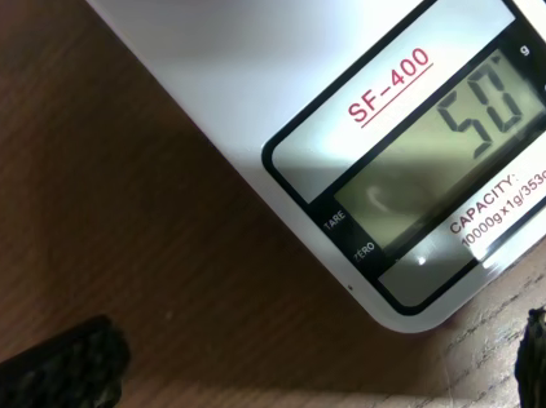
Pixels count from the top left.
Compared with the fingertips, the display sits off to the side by thirty-four millimetres to the right.
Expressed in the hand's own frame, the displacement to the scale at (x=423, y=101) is twenty-four millimetres to the right, fifty millimetres up and twenty-eight millimetres forward.
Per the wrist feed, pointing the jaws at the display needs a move up.
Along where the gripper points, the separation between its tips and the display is twenty-six millimetres.
